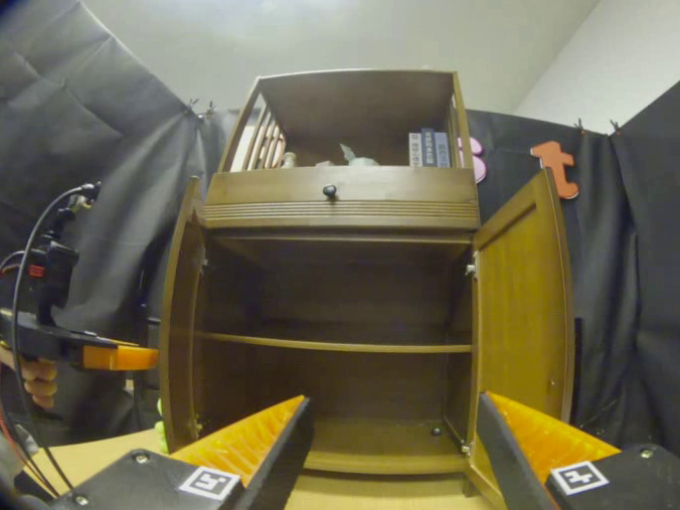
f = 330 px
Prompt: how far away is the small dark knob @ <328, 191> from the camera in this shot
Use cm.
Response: 60.2 cm

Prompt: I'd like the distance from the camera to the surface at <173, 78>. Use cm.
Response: 194.3 cm

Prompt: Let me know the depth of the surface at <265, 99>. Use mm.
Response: 907 mm

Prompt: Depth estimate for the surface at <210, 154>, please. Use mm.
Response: 1114 mm

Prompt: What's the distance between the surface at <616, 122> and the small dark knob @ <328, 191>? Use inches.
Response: 61.9 in

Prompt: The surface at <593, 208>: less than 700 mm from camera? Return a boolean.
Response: False

